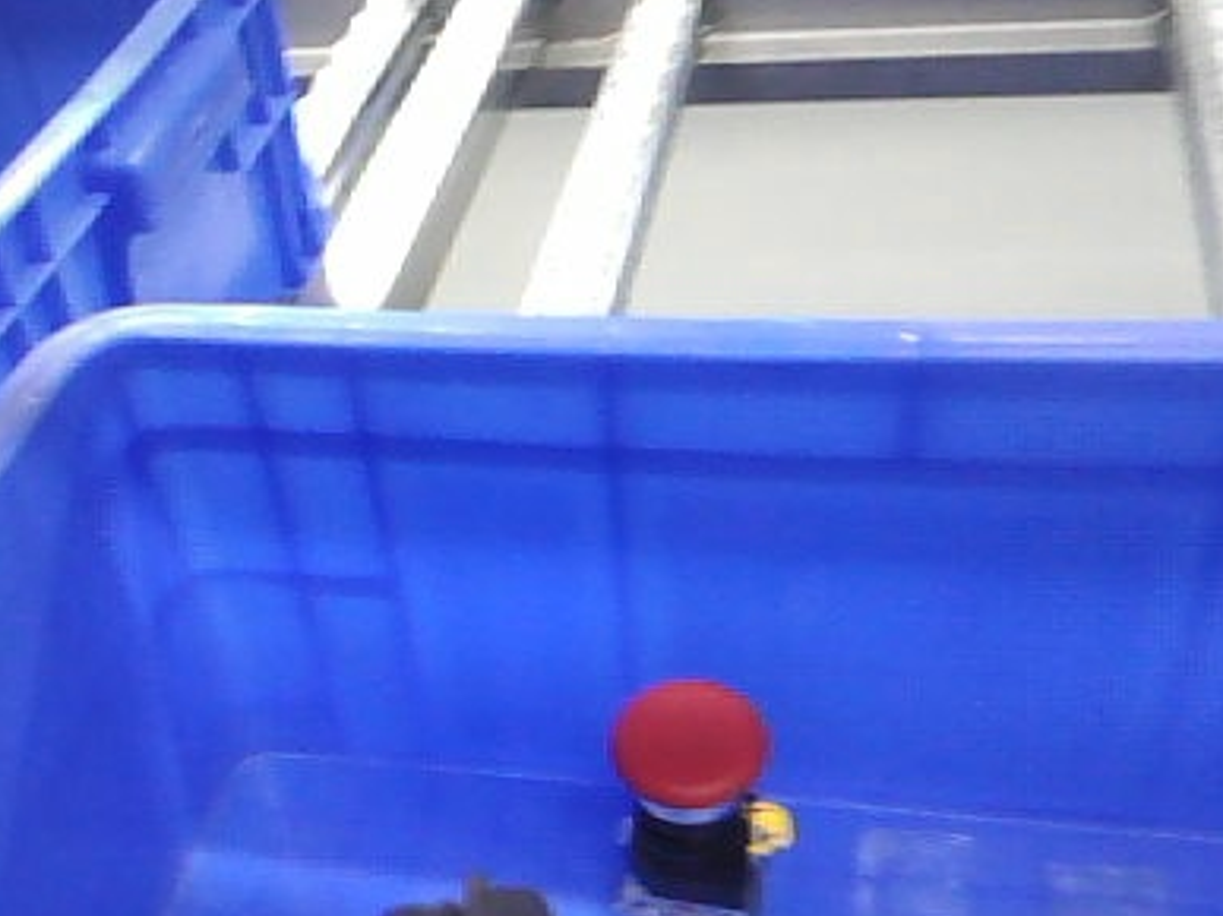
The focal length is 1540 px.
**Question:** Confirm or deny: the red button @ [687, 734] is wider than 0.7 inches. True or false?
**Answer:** True

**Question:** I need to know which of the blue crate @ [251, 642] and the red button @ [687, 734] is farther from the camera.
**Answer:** The blue crate is further away.

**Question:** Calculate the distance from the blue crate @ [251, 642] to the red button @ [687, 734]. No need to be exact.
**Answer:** About 6 inches apart.

